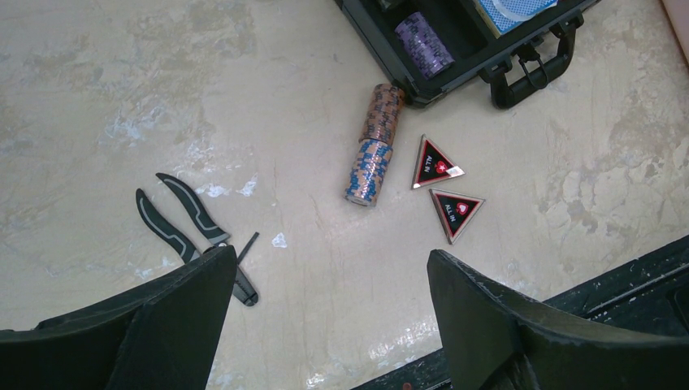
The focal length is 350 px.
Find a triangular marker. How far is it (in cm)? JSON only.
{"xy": [436, 168], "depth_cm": 42.5}
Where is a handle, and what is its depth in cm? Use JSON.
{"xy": [185, 194], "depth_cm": 38.0}
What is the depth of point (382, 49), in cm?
40.8
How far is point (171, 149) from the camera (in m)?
0.396
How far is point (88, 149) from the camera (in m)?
0.385
